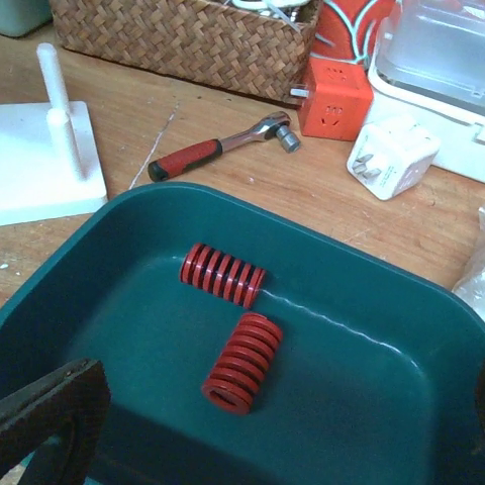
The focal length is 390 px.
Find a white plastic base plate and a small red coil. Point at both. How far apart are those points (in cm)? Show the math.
White plastic base plate: pixel (20, 182), depth ≈ 27.9 cm
Small red coil: pixel (231, 386), depth ≈ 21.1 cm
Offset across the image ≈ 20.1 cm
Depth offset = 27.9 - 21.1 = 6.8 cm
Total distance = √(offset across the image² + depth offset²) = √(20.1² + 6.8²) = 21.2 cm
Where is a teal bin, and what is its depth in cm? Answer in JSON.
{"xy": [366, 398], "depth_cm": 24.9}
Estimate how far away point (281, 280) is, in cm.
27.2
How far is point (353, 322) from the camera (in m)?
0.275
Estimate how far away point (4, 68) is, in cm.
37.4
